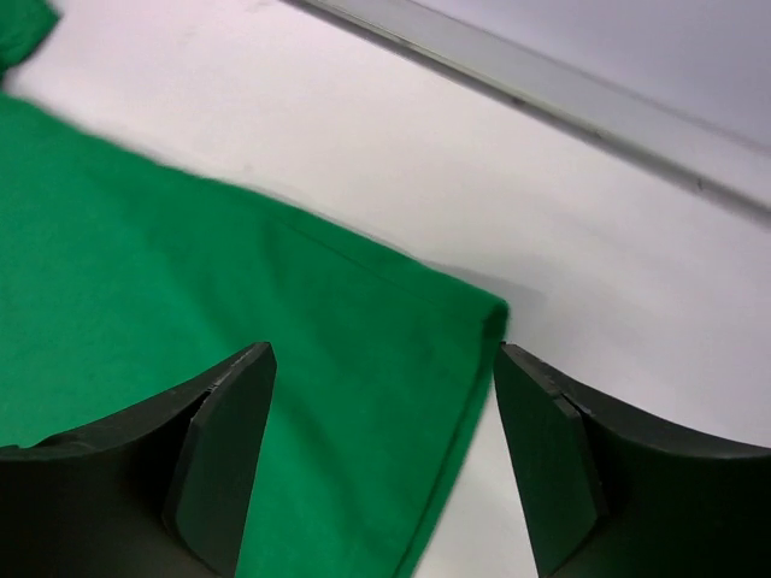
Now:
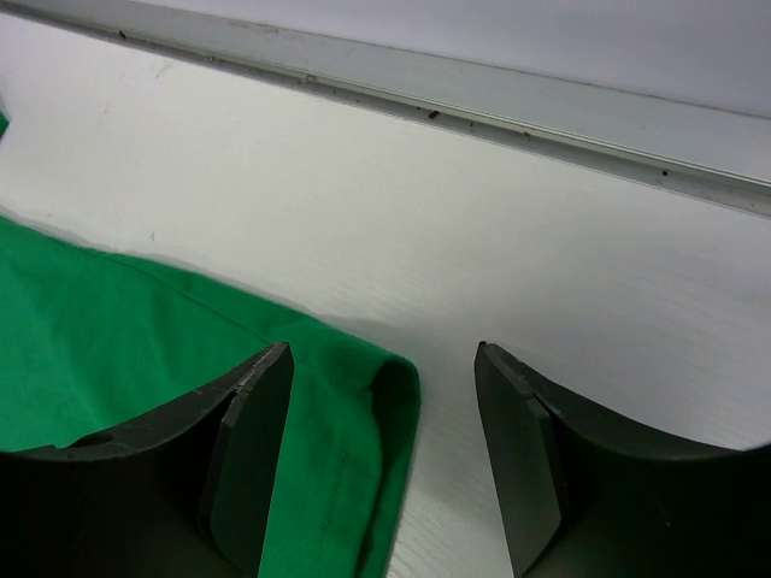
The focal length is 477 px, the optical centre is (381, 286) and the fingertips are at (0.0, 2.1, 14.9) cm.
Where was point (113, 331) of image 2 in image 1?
[213, 250]
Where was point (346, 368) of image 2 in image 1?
[459, 305]
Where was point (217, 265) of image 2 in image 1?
[319, 203]
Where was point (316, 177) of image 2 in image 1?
[414, 138]
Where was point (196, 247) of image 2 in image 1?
[297, 184]
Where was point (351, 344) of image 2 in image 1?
[462, 287]
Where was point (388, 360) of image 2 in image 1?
[498, 302]
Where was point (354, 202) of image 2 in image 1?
[451, 166]
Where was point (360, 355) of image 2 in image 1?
[473, 296]
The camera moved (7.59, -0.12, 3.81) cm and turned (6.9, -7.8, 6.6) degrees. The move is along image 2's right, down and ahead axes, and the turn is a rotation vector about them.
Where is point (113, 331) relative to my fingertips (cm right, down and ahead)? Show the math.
Same point in image 1: (213, 250)
Lens distortion: small
With the camera's turn undone = (213, 250) rotated by (-6.9, 7.8, -6.6) degrees = (283, 323)
Disparity in x = 283 − 113 = 170 px
Pixels from centre = 283 − 381 = -98 px
Depth = (focal length × move right − pixels from centre × move ahead) ÷ disparity = (477 × 7.59 − (-98) × 3.81) ÷ 170 = (3620.43 − (-373.38)) ÷ 170 = 3993.81 ÷ 170 = 23.5 cm
Right of the camera = (x − centre x) × depth ÷ focal length = (113 − 381) × 23.5 ÷ 477 = -13.2 cm
Down from the camera = (y − centre y) × depth ÷ focal length = (331 − 286) × 23.5 ÷ 477 = 2.2 cm
Offset = (right, down, depth) − fingertips = (-13.2, 2.2, 23.5) − (0.0, 2.1, 14.9) = (-13.2, 0.1, 8.6) cm
Would the fingertips close on that exact spot? no
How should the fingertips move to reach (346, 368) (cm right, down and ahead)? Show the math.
Same point in image 1: (459, 305)
Lens distortion: small
With the camera's turn undone = (459, 305) rotated by (-6.9, 7.8, -6.6) degrees = (534, 351)
Disparity in x = 534 − 346 = 188 px
Pixels from centre = 534 − 381 = 153 px
Depth = (focal length × move right − pixels from centre × move ahead) ÷ disparity = (477 × 7.59 − 153 × 3.81) ÷ 188 = (3620.43 − 582.93) ÷ 188 = 3037.5 ÷ 188 = 16.2 cm
Right of the camera = (x − centre x) × depth ÷ focal length = (346 − 381) × 16.2 ÷ 477 = -1.2 cm
Down from the camera = (y − centre y) × depth ÷ focal length = (368 − 286) × 16.2 ÷ 477 = 2.8 cm
Offset = (right, down, depth) − fingertips = (-1.2, 2.8, 16.2) − (0.0, 2.1, 14.9) = (-1.2, 0.7, 1.3) cm
Would the fingertips close on that exact spot? maybe
